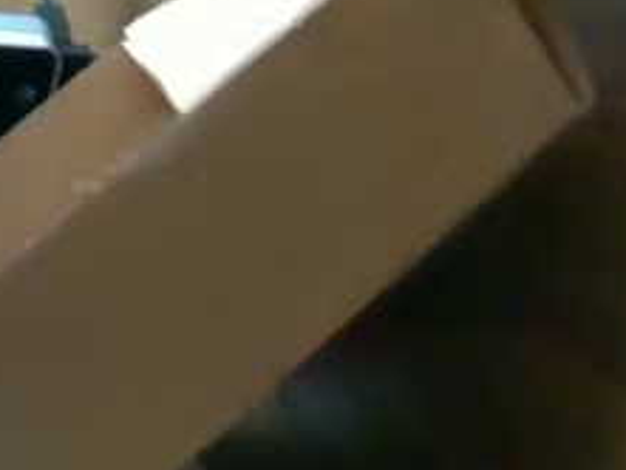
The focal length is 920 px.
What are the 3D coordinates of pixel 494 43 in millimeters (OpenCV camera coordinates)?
(23, -25, 130)

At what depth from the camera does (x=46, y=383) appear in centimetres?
11.2

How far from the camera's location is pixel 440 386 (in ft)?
0.59

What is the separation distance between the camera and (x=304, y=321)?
5.02 inches

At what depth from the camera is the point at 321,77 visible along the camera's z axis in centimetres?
12.2

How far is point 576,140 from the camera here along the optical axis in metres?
0.16

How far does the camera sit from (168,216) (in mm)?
117

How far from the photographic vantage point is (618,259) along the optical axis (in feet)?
0.48

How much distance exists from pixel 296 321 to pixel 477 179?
0.03 meters

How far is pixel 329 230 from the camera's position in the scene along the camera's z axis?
0.415ft

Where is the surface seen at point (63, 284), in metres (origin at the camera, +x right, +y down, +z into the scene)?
(-0.031, 0.006, 0.112)

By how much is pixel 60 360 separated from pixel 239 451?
0.16m

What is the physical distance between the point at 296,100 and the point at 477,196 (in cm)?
3.0

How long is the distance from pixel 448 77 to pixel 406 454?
86mm

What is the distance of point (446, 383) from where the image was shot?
178 millimetres

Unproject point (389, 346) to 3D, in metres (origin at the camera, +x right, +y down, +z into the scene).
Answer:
(0.015, 0.023, 0.198)

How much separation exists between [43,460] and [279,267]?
4.0cm
